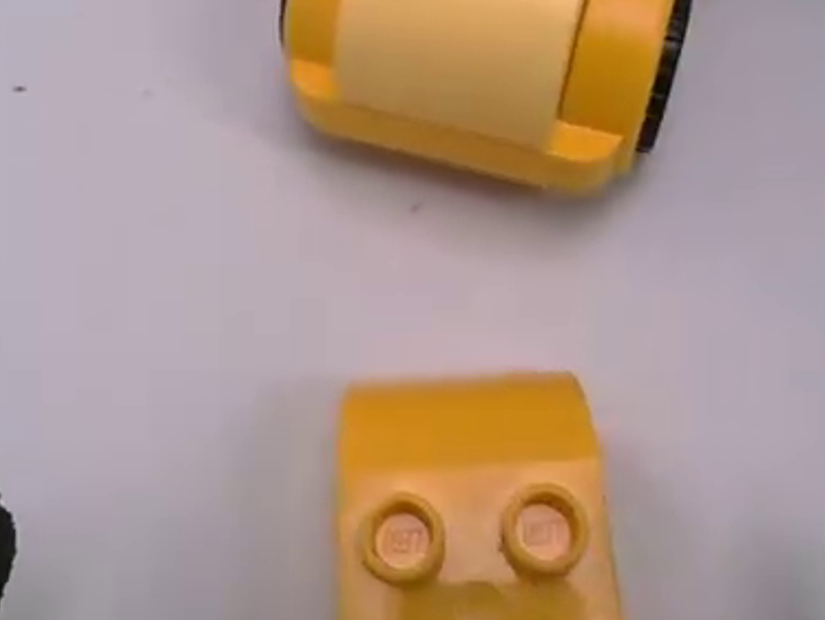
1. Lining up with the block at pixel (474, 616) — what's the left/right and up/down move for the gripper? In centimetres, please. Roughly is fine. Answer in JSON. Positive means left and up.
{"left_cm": -1, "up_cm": -1}
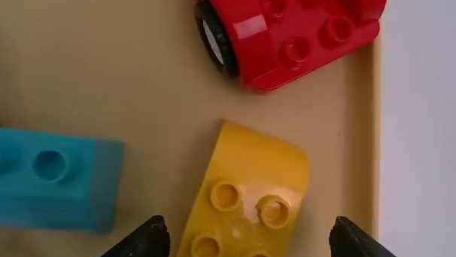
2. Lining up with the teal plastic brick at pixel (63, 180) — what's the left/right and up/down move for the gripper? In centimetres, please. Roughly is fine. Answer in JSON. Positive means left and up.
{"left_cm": 5, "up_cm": 3}
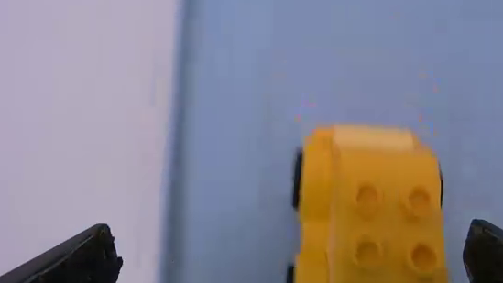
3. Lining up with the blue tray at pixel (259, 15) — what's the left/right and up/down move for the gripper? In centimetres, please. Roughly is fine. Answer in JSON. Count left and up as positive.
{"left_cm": 2, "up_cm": 3}
